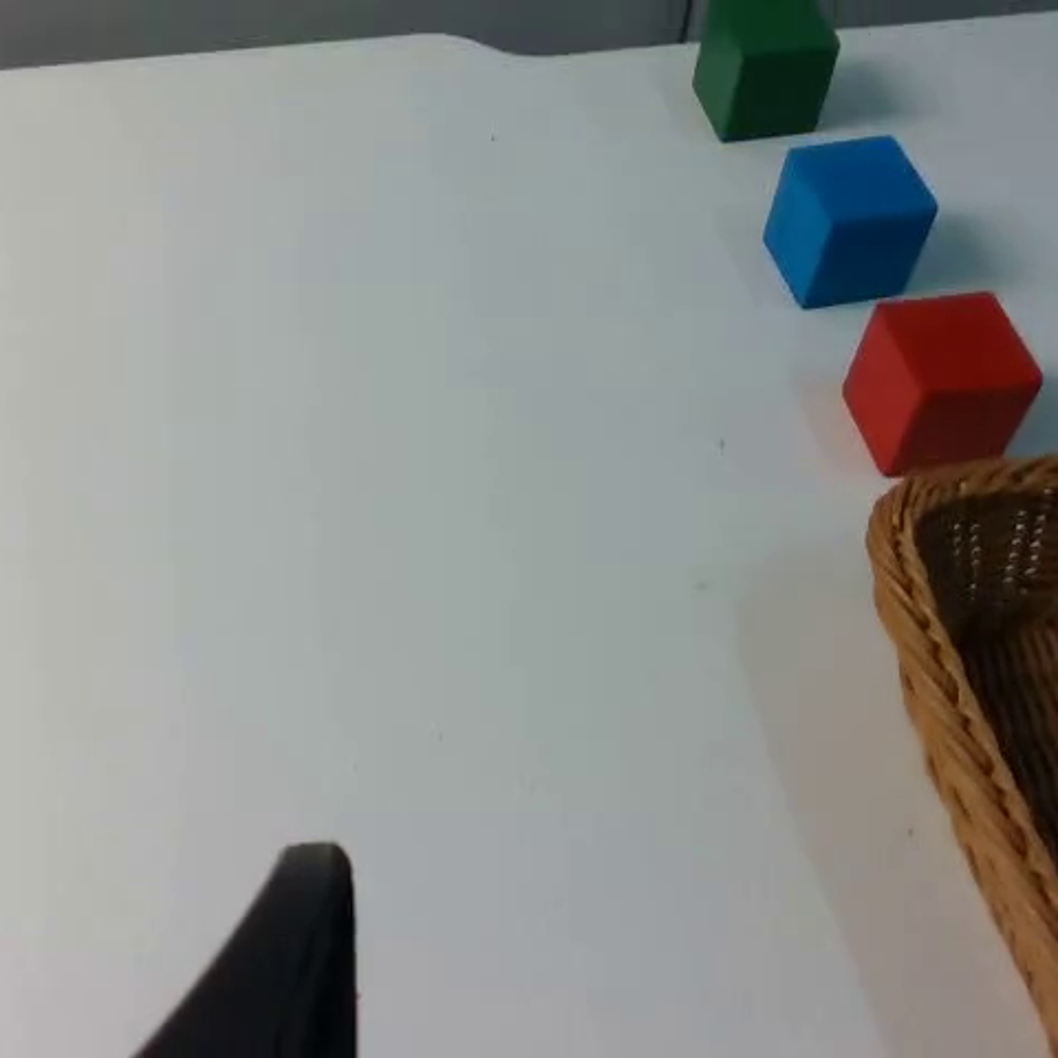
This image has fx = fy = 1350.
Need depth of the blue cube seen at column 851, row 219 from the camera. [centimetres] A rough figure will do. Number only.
56
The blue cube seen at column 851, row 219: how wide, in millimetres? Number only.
74
